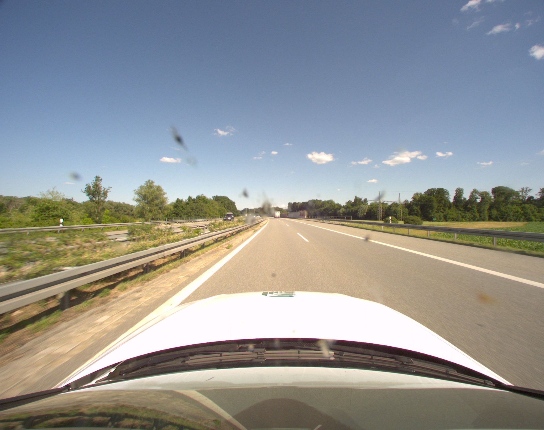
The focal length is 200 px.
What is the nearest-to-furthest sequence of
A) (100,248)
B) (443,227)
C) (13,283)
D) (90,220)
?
(13,283), (100,248), (443,227), (90,220)

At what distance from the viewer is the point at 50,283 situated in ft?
9.10

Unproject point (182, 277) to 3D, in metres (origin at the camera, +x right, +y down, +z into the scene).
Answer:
(-2.40, 1.62, 5.23)

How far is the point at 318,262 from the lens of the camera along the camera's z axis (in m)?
6.53

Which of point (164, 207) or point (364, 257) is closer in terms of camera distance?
point (364, 257)

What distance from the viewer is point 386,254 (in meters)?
7.58

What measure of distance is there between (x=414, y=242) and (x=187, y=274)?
10.9 meters

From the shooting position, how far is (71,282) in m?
2.98

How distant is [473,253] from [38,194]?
3833 centimetres

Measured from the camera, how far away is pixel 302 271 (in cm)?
555

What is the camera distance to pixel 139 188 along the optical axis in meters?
64.2

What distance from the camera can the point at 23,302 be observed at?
2.43 metres

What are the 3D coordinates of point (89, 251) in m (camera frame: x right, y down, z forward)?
(-3.71, 0.73, 4.04)

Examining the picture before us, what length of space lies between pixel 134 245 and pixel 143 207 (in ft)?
233

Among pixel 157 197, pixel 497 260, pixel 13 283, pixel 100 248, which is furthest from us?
pixel 157 197

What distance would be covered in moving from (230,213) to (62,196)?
29.8 m

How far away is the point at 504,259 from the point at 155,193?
76247 millimetres

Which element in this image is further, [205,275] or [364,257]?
[364,257]

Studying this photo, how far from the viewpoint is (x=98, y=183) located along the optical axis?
72483 millimetres

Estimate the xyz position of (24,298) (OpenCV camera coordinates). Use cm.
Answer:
(-301, 99, 244)

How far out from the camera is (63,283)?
2.88 m

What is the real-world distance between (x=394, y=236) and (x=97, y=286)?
48.5 feet

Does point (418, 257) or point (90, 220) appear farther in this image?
point (90, 220)
